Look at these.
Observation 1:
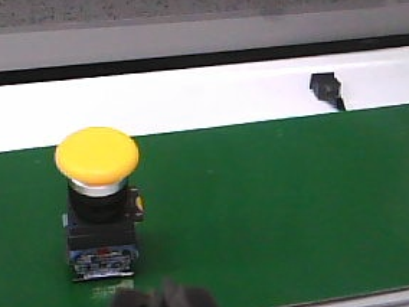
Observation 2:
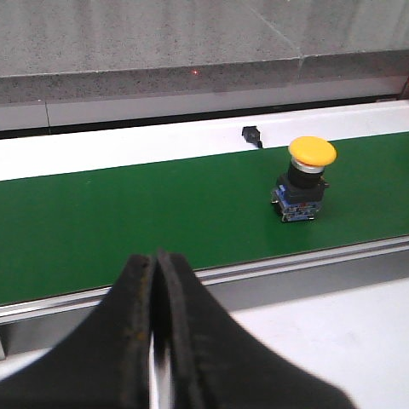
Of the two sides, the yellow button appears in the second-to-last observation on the left.
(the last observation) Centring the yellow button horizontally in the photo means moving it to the left.
